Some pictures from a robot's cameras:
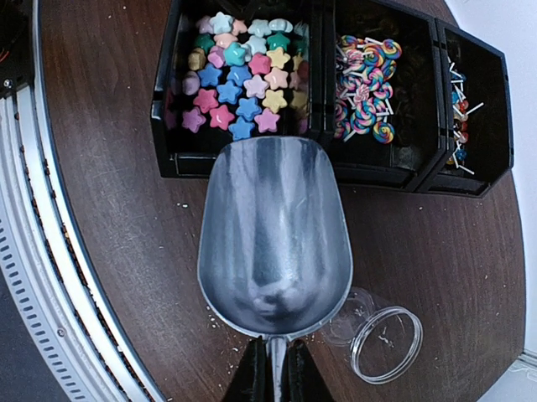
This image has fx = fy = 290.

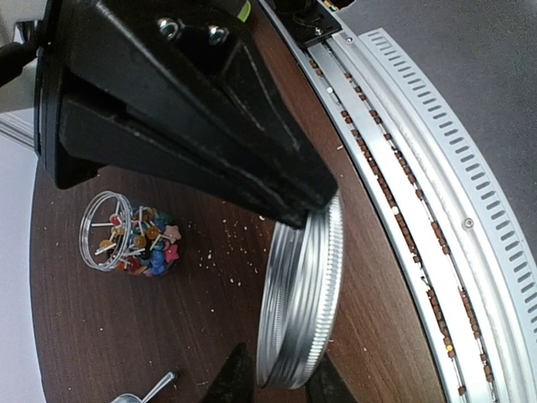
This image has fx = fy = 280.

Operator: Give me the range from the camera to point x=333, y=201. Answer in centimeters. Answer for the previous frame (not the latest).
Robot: 11.7 cm
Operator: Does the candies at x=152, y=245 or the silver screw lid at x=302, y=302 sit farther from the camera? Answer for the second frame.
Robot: The candies
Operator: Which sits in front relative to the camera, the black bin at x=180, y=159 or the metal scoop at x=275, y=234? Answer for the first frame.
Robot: The metal scoop
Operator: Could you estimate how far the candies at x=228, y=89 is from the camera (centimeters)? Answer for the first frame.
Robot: 24.3 cm
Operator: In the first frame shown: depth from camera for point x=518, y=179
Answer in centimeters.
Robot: 43.6 cm
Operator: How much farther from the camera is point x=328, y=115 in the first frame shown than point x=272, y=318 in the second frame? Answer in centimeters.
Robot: 8.8 cm
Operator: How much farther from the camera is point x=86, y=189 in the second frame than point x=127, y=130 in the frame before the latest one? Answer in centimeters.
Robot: 16.8 cm
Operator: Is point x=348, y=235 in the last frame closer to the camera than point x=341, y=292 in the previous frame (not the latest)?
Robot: No
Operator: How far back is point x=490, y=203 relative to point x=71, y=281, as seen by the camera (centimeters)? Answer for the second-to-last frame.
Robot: 15.0 cm
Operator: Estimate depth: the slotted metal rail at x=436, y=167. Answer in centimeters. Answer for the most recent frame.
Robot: 25.3 cm
